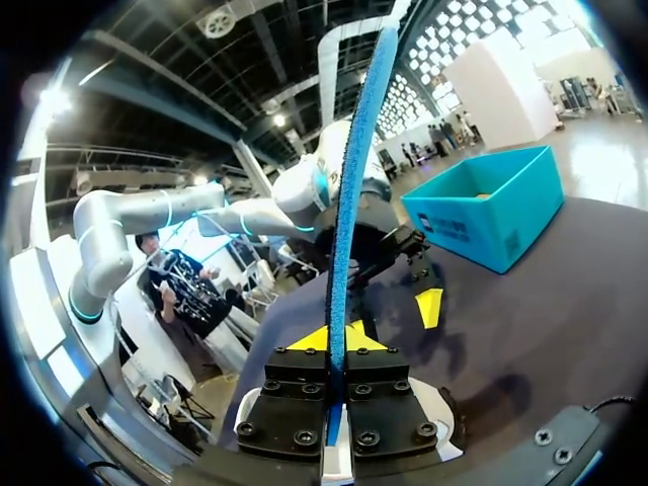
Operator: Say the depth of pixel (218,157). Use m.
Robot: 5.535m
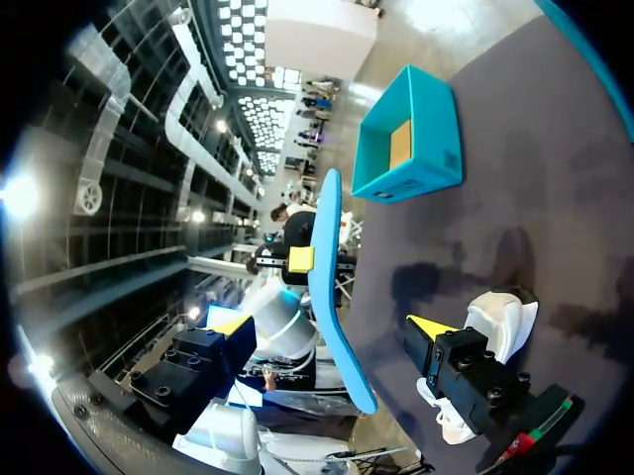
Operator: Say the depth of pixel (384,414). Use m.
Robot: 1.504m
